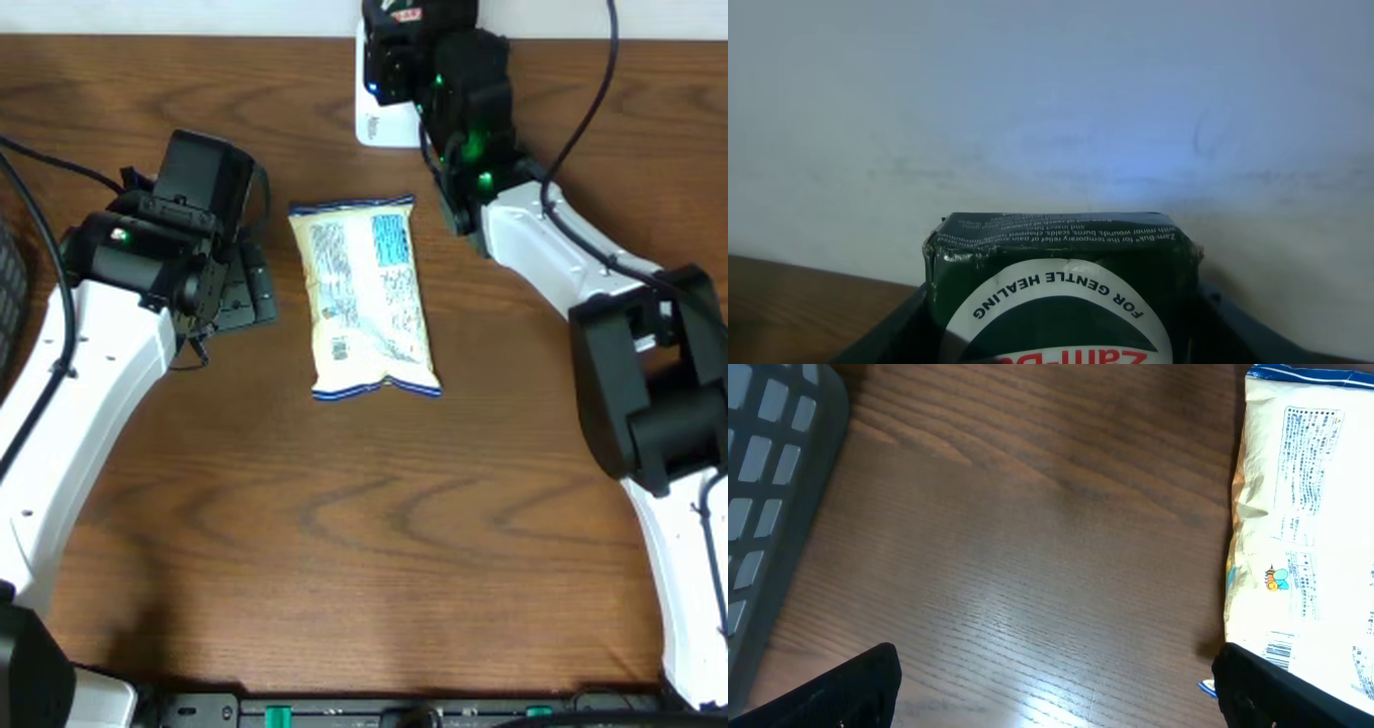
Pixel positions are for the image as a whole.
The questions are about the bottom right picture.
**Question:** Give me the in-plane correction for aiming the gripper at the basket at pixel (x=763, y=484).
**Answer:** Left by 17.2 cm; up by 2.0 cm.

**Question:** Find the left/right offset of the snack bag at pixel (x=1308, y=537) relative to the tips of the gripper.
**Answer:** Right by 17.7 cm.

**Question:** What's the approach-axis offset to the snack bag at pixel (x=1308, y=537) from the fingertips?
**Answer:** 13.5 cm.

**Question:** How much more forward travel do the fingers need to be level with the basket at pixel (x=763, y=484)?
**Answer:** 11.8 cm.

